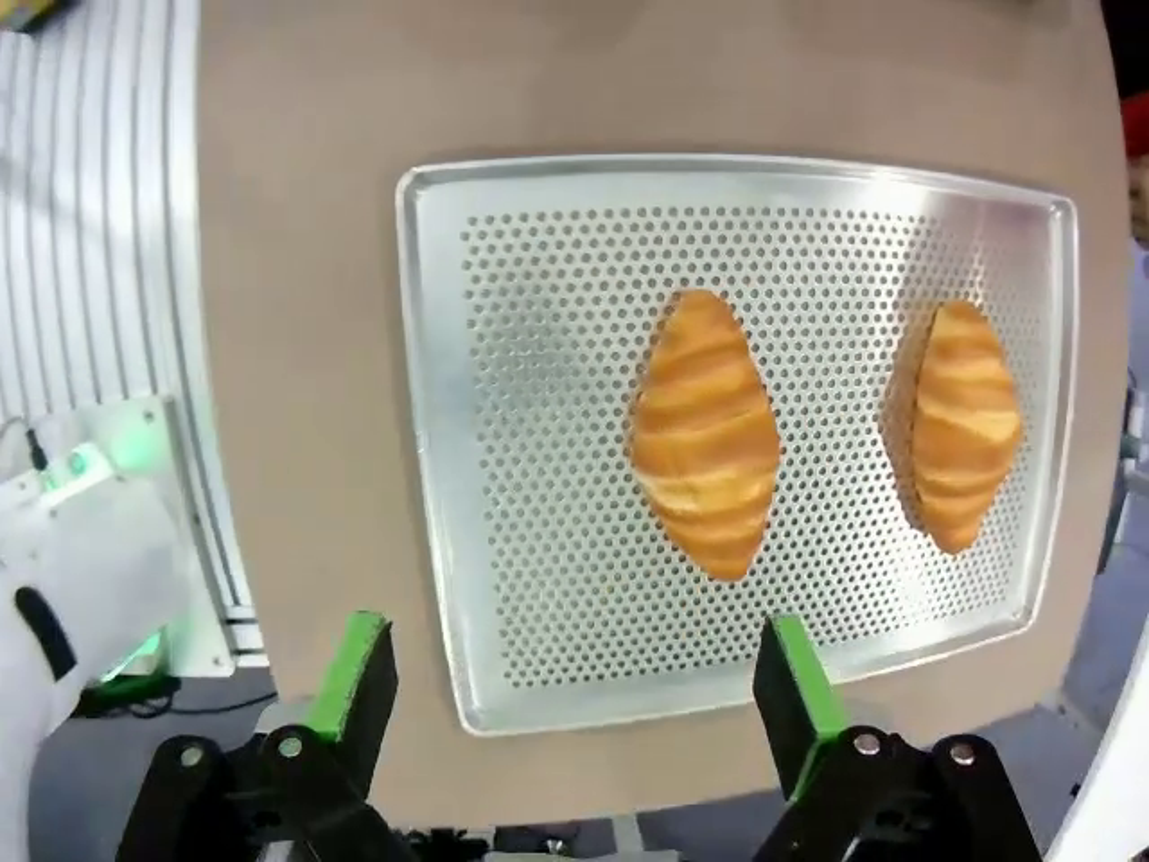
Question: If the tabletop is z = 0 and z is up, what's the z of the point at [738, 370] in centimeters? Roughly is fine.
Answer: 4 cm

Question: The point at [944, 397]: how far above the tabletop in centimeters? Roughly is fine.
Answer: 3 cm

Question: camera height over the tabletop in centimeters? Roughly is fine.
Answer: 32 cm

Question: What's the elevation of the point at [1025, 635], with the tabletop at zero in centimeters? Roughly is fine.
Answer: 0 cm

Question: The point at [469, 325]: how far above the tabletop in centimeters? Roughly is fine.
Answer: 0 cm

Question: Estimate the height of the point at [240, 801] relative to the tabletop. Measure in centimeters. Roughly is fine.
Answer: 25 cm

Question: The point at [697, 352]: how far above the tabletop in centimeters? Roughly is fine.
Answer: 3 cm

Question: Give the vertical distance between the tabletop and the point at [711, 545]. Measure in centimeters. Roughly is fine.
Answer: 4 cm

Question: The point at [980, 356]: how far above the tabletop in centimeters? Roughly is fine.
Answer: 4 cm

